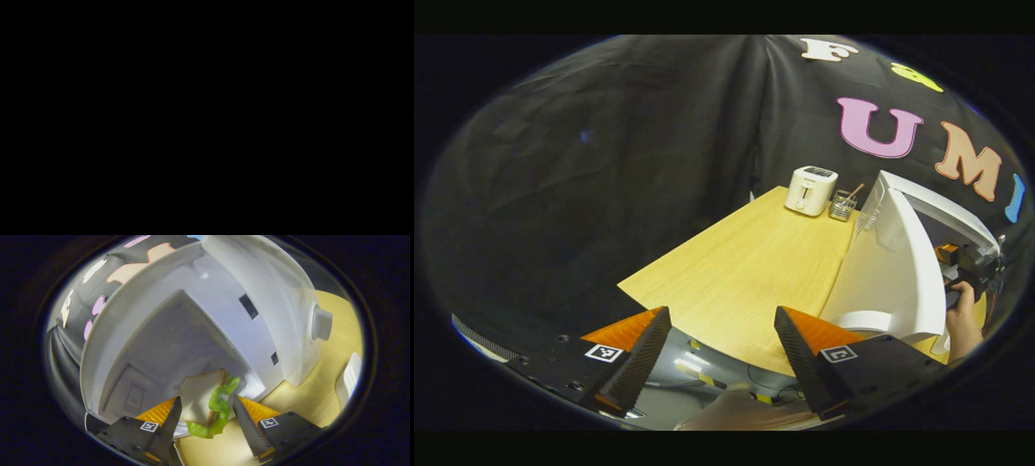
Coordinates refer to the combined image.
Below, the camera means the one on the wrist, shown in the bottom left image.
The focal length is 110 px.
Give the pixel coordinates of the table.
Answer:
(336, 341)

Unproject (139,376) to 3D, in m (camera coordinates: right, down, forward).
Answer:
(-0.099, 0.043, 0.131)

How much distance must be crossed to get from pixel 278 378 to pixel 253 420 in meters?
0.119

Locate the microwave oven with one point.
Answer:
(177, 331)

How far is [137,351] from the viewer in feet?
0.371

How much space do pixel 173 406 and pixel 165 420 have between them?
0.029m

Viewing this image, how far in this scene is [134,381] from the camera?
131mm

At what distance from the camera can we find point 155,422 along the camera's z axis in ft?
0.206

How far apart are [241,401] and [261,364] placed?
59mm

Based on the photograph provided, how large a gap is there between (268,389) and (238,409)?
0.094 m

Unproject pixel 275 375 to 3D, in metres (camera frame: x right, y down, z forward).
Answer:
(0.117, 0.046, 0.142)

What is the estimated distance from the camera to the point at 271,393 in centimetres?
16.4

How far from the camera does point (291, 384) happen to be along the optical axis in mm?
146

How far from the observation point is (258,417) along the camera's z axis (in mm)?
71

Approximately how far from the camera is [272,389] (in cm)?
16.3

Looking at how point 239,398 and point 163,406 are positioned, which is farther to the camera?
point 239,398

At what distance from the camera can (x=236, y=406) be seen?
4.41 inches

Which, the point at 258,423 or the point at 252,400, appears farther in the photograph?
the point at 252,400

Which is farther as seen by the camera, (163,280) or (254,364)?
(254,364)
